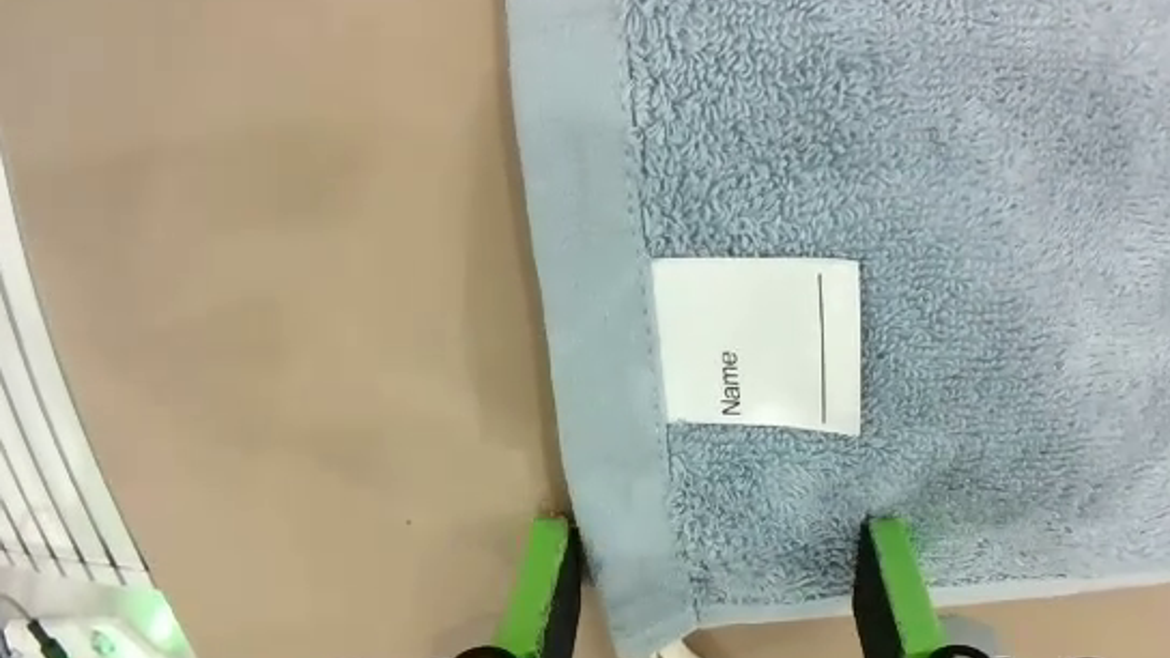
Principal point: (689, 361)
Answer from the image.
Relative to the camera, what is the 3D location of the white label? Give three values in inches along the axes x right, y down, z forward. 0.4, -0.2, 5.2
